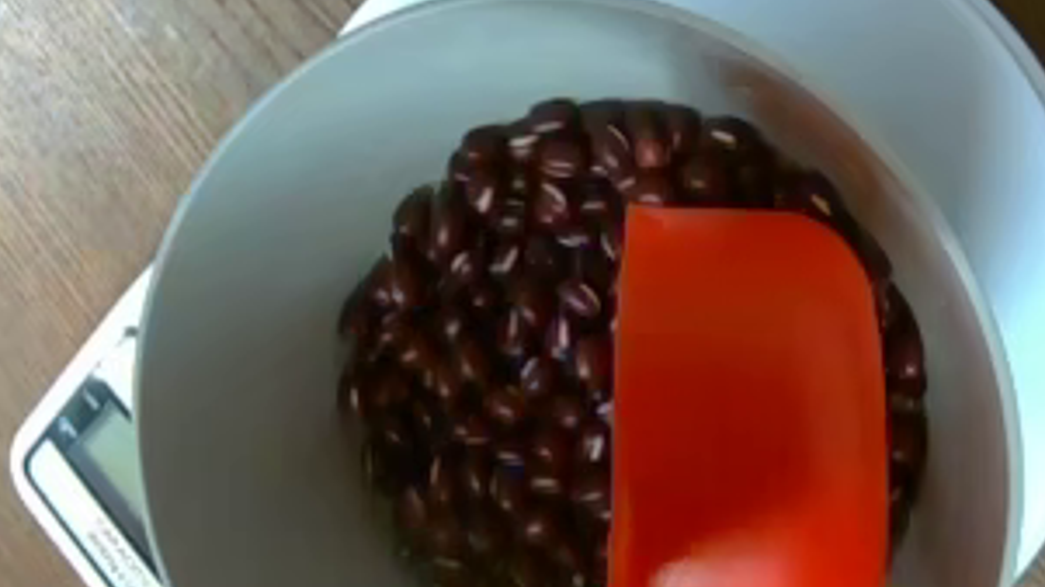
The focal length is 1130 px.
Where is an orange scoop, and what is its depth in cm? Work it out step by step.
Location: (748, 557)
Endpoints: (615, 447), (882, 457)
Size in pixels = √((882 − 615)² + (457 − 447)²) = 267 px
Actual size ≈ 2.9 cm
Depth = focal length × actual size ÷ size in pixels = 1130 × 2.9 ÷ 267 = 12.3 cm
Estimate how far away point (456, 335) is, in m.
0.18
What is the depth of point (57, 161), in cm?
26.3
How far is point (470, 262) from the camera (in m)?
0.18
